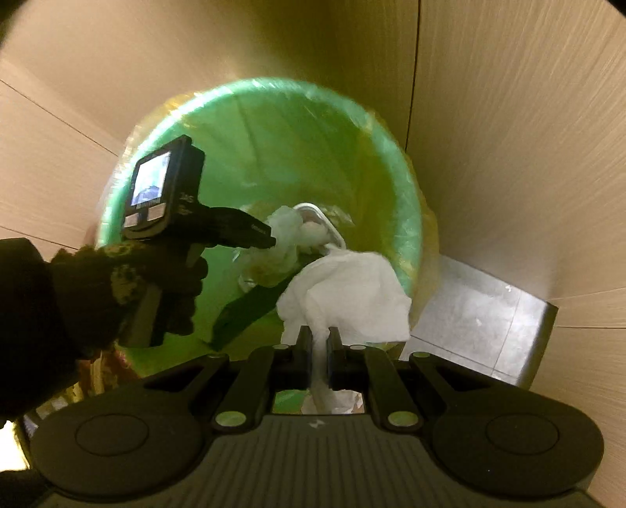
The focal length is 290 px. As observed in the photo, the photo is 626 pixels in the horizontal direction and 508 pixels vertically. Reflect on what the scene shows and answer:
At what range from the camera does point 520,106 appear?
15.1 cm

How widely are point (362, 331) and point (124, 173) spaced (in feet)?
0.961

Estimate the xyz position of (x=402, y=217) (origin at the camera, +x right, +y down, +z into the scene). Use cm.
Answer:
(6.1, -3.3, 20.1)

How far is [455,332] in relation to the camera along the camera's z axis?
59.3 centimetres

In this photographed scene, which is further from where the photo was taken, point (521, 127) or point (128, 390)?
point (521, 127)

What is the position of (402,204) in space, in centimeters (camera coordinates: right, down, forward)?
(6.1, -4.3, 20.2)

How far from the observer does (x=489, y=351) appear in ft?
1.872

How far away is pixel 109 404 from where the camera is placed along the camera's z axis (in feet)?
0.165

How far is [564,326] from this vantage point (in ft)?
1.515

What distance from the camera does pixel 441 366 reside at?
0.078 m

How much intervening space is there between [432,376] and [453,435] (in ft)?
0.085

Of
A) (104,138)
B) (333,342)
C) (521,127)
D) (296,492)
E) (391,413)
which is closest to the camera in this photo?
(296,492)

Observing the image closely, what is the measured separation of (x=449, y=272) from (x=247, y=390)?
0.619 metres

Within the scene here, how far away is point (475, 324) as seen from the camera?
585mm

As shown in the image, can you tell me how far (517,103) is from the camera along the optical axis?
15.2cm

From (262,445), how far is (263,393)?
0.069 feet

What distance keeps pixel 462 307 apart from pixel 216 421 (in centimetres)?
64.6

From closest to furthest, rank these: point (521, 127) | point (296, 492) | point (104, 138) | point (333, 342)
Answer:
point (296, 492) < point (333, 342) < point (521, 127) < point (104, 138)

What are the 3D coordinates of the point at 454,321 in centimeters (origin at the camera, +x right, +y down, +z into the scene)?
(30.7, 12.9, 59.7)

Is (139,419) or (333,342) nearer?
(139,419)

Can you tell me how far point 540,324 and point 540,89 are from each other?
63.3 centimetres

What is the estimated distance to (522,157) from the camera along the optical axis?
0.200m

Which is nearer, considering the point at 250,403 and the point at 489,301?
the point at 250,403
